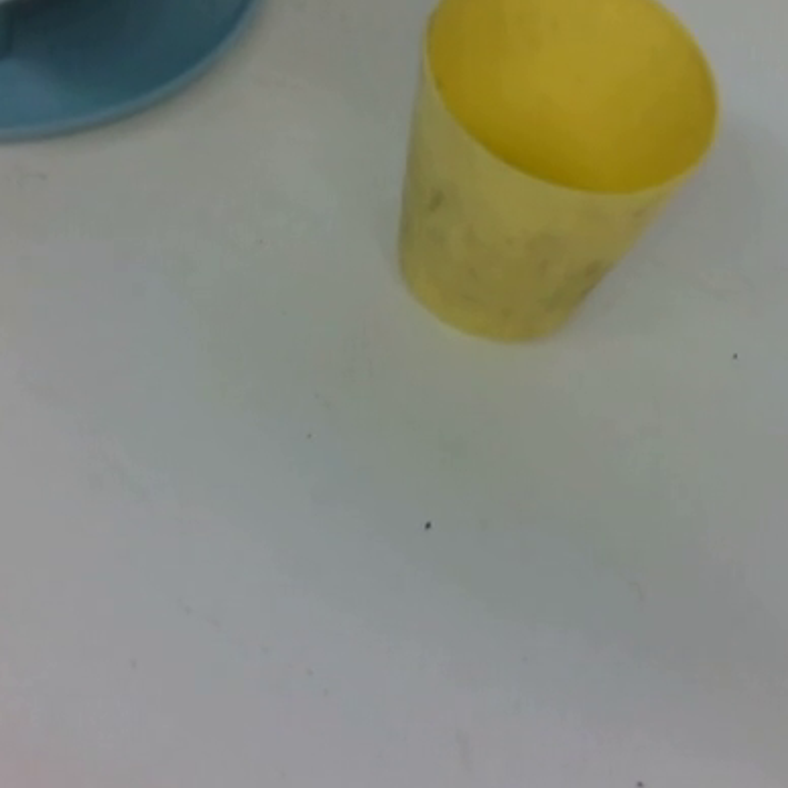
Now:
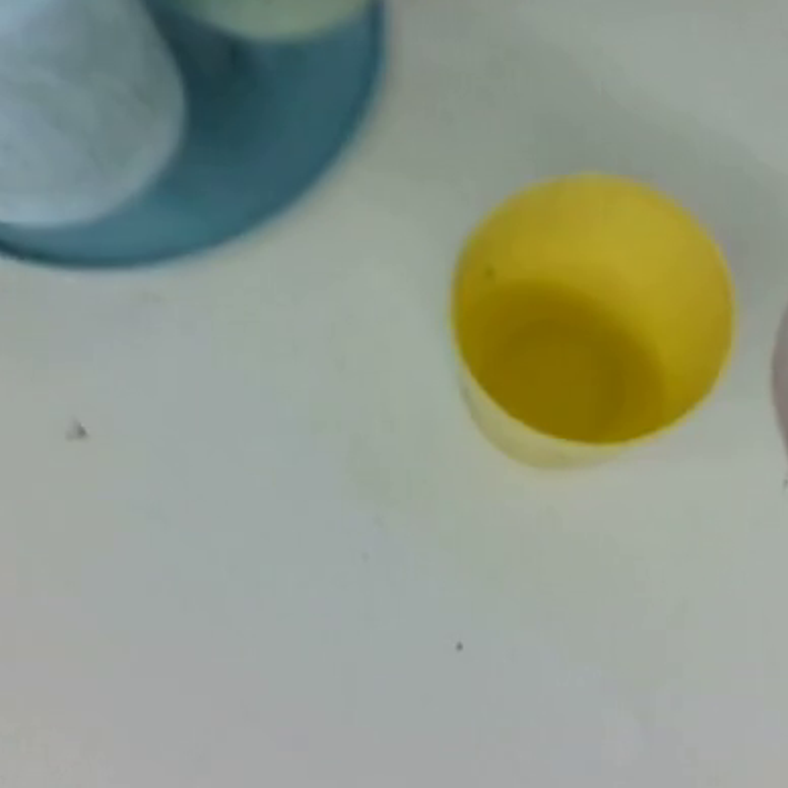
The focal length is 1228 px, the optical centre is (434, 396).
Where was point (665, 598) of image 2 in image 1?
[641, 457]
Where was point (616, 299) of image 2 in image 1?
[561, 135]
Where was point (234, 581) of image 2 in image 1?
[157, 460]
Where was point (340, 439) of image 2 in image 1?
[266, 311]
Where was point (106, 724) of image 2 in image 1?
[7, 628]
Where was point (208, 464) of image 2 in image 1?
[113, 337]
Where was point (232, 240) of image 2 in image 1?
[122, 116]
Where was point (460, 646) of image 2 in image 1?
[429, 519]
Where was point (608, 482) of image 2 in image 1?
[563, 347]
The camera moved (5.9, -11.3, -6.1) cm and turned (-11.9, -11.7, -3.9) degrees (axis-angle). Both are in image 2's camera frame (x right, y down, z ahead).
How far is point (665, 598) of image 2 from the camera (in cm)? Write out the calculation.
In image 1: (641, 457)
Lens distortion: small
Corrected for the turn = (641, 457) rotated by (11.9, 11.7, 3.9) degrees = (920, 220)
Parallax in y = 220 - 598 = -378 px
Pixels from centre = 220 - 396 = -176 px
Depth = (focal length * move down - pixels from centre * move ahead) / parallax = (1228 * (-11.3) - (-176) * (-6.1)) / (-378) = (-13876.4 - 1073.6) / (-378) = -14950 / (-378) = 39.6 cm
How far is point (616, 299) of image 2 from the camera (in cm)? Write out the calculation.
In image 1: (561, 135)
Lens distortion: small
Corrected for the turn = (561, 135) rotated by (11.9, 11.7, 3.9) degrees = (873, -149)
Parallax in y = -149 - 299 = -448 px
Pixels from centre = -149 - 396 = -545 px
Depth = (focal length * move down - pixels from centre * move ahead) / parallax = (1228 * (-11.3) - (-545) * (-6.1)) / (-448) = (-13876.4 - 3324.5) / (-448) = -17200.9 / (-448) = 38.4 cm
